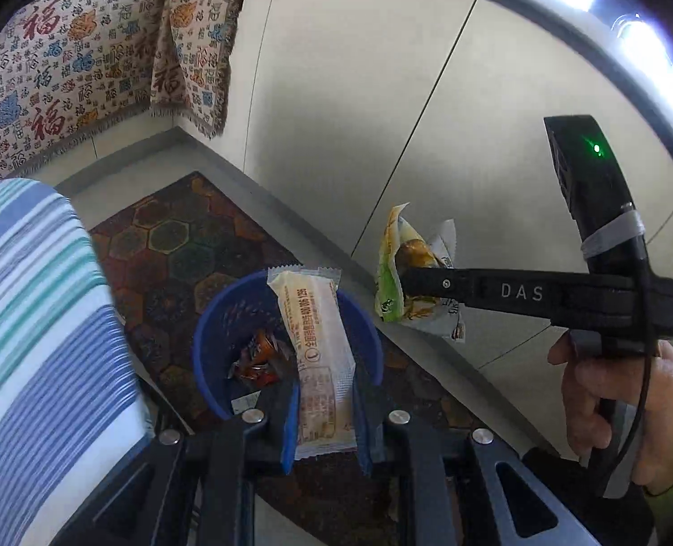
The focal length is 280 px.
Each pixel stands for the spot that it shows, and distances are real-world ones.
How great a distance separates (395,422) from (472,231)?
423 mm

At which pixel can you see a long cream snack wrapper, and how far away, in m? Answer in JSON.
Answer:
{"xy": [318, 352], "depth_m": 0.114}

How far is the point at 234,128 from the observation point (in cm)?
64.4

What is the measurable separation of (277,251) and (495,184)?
54.4cm

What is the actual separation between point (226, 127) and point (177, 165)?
31.0 centimetres

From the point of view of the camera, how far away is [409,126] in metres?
0.390

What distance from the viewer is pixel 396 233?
0.559 feet

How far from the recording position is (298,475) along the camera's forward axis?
1.361 ft

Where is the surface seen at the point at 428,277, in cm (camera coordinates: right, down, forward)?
(5.3, 0.2, 15.6)

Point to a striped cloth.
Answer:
[29, 330]

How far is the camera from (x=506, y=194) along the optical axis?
351 millimetres

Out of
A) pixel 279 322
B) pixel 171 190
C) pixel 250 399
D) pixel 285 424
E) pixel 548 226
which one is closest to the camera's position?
pixel 285 424

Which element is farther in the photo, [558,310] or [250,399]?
[250,399]

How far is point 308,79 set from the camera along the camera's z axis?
44.1 cm

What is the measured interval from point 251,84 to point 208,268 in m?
0.462

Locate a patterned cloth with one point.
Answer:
(82, 70)

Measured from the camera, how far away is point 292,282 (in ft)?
0.433

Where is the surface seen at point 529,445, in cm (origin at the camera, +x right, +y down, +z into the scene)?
(58.1, 49.3, 55.5)

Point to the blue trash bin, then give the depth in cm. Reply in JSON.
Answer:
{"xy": [204, 339], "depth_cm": 30.8}

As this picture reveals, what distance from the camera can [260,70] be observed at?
1.587 ft

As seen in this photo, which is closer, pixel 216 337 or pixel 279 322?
pixel 216 337
